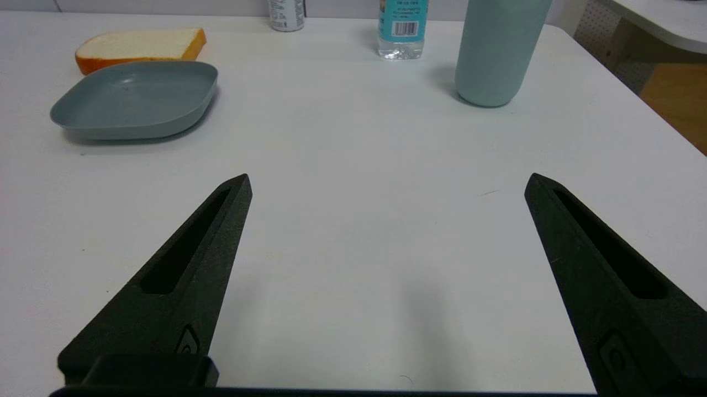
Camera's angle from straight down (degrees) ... 47
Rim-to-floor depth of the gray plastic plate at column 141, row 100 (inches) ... 0.8
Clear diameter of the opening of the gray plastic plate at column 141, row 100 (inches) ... 5.2
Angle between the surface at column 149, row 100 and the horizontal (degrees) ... 1
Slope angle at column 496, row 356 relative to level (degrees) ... 0
